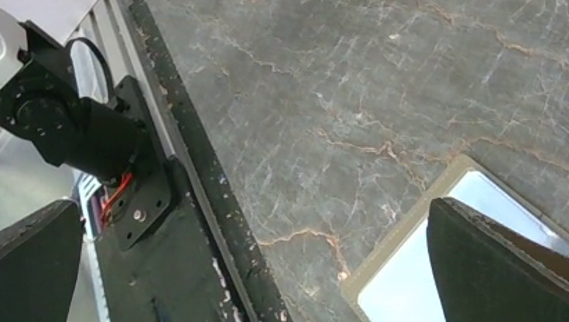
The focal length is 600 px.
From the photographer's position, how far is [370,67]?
40.2cm

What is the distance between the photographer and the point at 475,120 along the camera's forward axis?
1.095 ft

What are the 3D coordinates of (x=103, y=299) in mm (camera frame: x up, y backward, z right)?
(-115, -496, -152)

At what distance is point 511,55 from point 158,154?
30.3 cm

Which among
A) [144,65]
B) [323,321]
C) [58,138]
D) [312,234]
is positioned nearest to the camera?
[323,321]

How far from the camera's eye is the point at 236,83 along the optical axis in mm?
496

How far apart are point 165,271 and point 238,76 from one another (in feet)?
0.554

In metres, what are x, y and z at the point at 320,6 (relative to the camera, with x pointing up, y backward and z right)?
(0.120, -0.461, 0.027)

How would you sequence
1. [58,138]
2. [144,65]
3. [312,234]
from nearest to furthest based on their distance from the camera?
[312,234]
[58,138]
[144,65]

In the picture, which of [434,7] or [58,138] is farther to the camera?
[58,138]

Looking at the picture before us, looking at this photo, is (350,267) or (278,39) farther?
(278,39)

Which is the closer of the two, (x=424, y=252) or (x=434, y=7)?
(x=424, y=252)

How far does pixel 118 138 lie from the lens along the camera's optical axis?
1.684ft

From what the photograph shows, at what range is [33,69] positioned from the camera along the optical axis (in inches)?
17.22

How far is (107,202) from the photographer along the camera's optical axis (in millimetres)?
544

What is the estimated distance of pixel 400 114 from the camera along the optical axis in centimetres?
37.1

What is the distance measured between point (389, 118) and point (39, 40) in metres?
0.287

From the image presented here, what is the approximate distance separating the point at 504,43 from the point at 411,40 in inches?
2.50

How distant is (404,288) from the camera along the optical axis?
311mm

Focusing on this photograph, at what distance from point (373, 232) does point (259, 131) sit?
0.138 m

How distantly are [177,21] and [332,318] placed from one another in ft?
1.231

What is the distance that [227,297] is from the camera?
0.406m

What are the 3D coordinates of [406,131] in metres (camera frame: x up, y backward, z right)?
(0.018, -0.362, 0.072)
